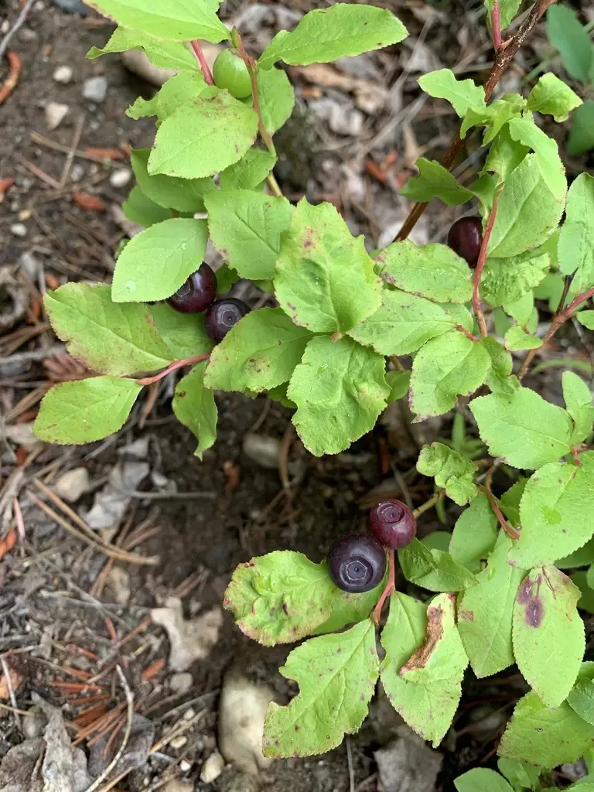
**Question:** How much does the white rock located at [243, 722] measure along its longest side, in cm?
**Answer:** Around 1.9 centimetres.

**Question:** Let's figure out how wide the dark purple berry located at [356, 562] is. Use cm.
**Answer:** Around 1.0 centimetres.

**Question:** What would you say the width of the green leaf located at [441, 663] is, in cm?
**Answer:** Around 1.4 centimetres.

**Question:** Which object, the ripe berry cluster located at [370, 547] or the white rock located at [243, 722], has more distance to the camera?
**Answer:** The white rock.

**Question:** What distance separates the green leaf located at [441, 663] from the camera, in cm?
**Answer:** Around 14.9 centimetres.

